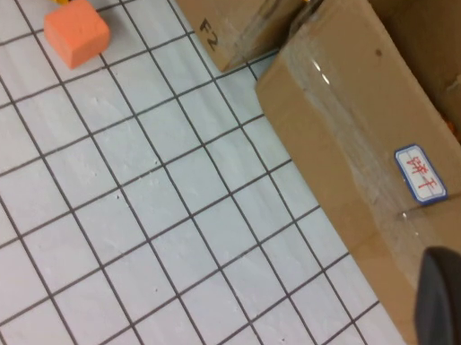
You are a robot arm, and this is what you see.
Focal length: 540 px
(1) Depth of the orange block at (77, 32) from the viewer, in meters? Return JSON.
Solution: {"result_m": 0.414}
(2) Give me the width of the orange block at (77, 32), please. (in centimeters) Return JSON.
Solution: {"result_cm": 4.5}
